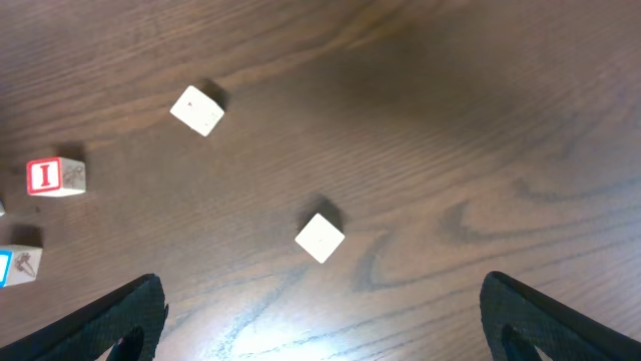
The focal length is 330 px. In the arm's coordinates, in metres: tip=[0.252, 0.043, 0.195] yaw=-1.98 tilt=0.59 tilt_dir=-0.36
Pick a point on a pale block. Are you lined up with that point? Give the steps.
Pale block: at (318, 239)
Spot straight below the gripper: (325, 255)
Offset right in the image ≈ -0.006 m
Offset up in the image ≈ 0.014 m
Image right, in the arm's axes = (cos(yaw), sin(yaw)) = (cos(-1.98), sin(-1.98)) = (-0.398, -0.917)
Image up, in the arm's axes = (-sin(yaw), cos(yaw)) = (0.917, -0.398)
Move = offset right · image right + offset up · image up = -0.006 · (-0.398, -0.917) + 0.014 · (0.917, -0.398) = (0.015, 0.000) m
New position = tip + move = (0.252, 0.043) + (0.015, 0.000) = (0.267, 0.043) m
Distance to move = √(0.015² + 0.000²) = 0.015 m
Lined up (within 0.02 m)? 0.015 < 0.02, so yes
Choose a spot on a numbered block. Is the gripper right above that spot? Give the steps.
Numbered block: at (56, 174)
Spot straight below the gripper: (325, 255)
Offset right in the image ≈ -0.236 m
Offset up in the image ≈ 0.066 m
Image right, in the arm's axes = (cos(yaw), sin(yaw)) = (cos(-1.98), sin(-1.98)) = (-0.398, -0.917)
Image up, in the arm's axes = (-sin(yaw), cos(yaw)) = (0.917, -0.398)
Move = offset right · image right + offset up · image up = -0.236 · (-0.398, -0.917) + 0.066 · (0.917, -0.398) = (0.154, 0.190) m
New position = tip + move = (0.252, 0.043) + (0.154, 0.190) = (0.406, 0.233) m
Distance to move = √(0.154² + 0.190²) = 0.245 m
Lined up (within 0.02 m)? 0.245 ≥ 0.02, so no
